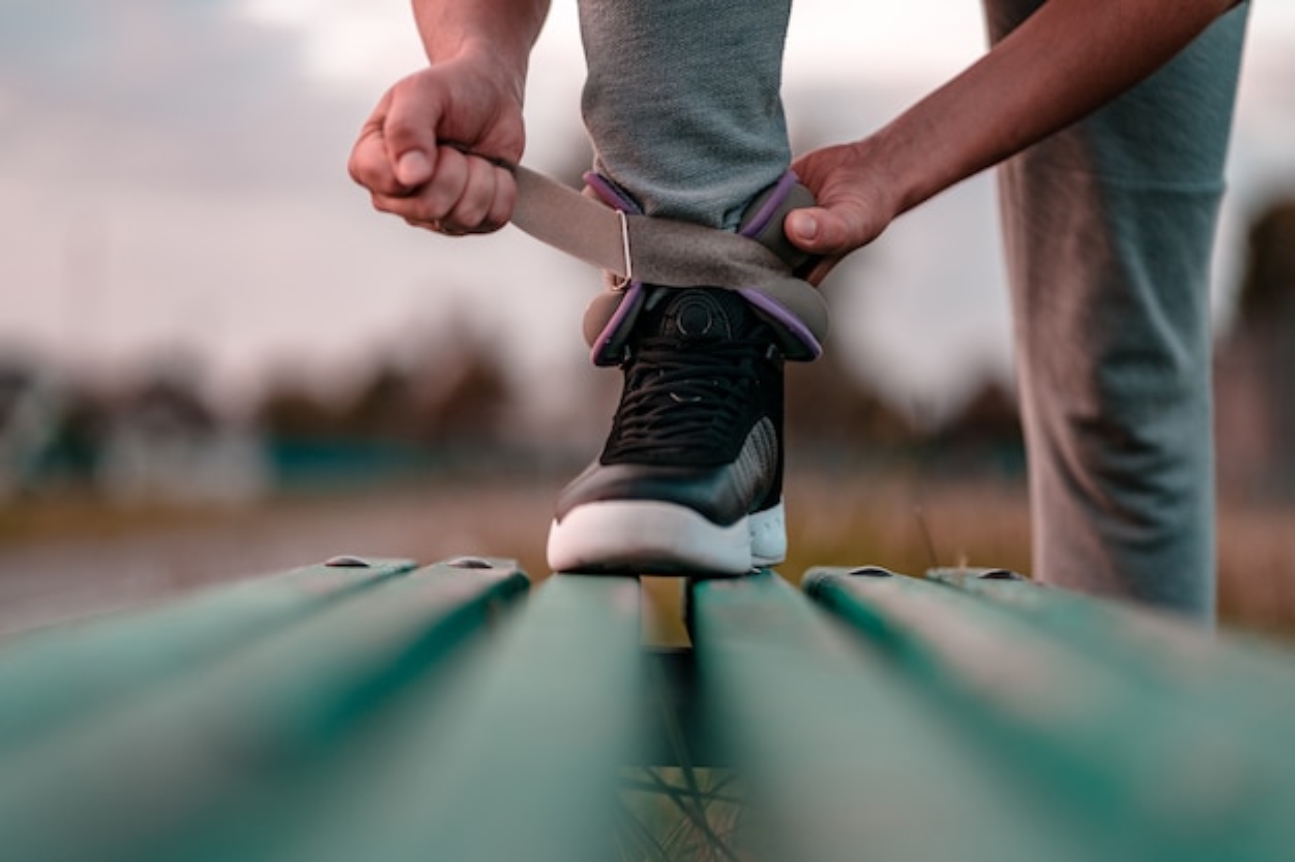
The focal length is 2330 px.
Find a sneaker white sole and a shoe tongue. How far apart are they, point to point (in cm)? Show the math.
Sneaker white sole: pixel (663, 540), depth ≈ 122.6 cm
Shoe tongue: pixel (702, 315), depth ≈ 132.7 cm
Gap in the image plane ≈ 12.6 cm
Depth gap = 132.7 - 122.6 = 10.1 cm
Total distance = sqrt(gap in the image plane^2 + depth gap^2) = sqrt(12.6^2 + 10.1^2) = 16.1 cm
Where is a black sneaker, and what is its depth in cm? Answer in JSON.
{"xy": [685, 447], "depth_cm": 128.3}
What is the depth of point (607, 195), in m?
1.345
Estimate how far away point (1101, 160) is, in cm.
159.7
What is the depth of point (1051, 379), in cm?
164.2
